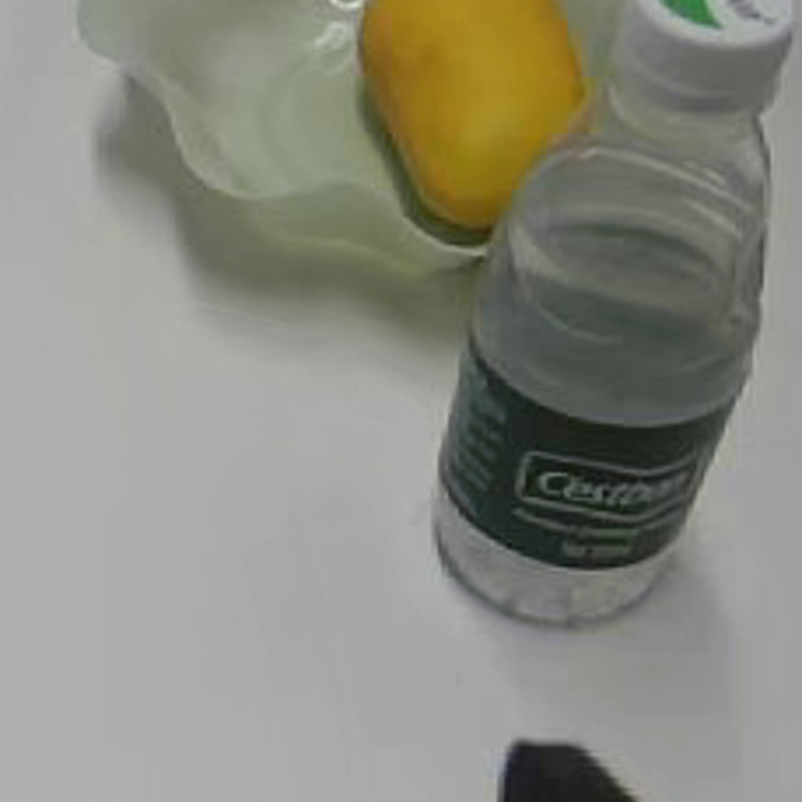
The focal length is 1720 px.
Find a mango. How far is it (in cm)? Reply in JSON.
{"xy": [474, 82], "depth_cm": 50.4}
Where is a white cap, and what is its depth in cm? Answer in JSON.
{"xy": [702, 47], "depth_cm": 31.6}
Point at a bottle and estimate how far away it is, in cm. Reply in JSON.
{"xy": [607, 362], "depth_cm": 36.4}
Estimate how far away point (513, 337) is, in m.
0.374
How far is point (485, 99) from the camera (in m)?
0.500
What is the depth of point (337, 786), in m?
0.397
